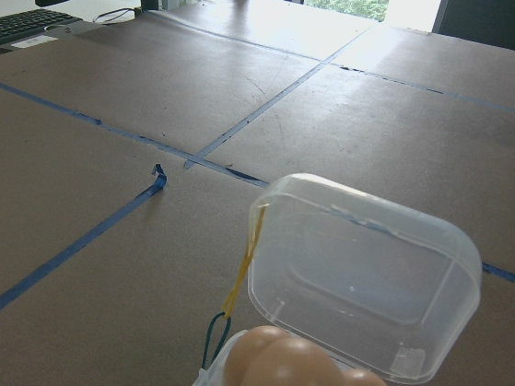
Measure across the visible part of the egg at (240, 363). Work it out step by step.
Real size ≈ 3.3 cm
Edge pixels: (222, 384), (274, 326)
Apparent size = √((274 − 222)² + (384 − 326)²) = 78 px
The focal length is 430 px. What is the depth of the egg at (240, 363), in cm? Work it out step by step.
Depth = focal length × real size / apparent size = 430 × 3.3 / 78 = 18.2 cm
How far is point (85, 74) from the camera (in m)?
0.619
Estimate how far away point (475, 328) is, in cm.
31.2
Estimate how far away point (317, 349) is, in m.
0.169
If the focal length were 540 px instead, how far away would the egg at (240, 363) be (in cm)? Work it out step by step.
Depth = focal length × real size / apparent size = 540 × 3.3 / 78 = 22.8 cm
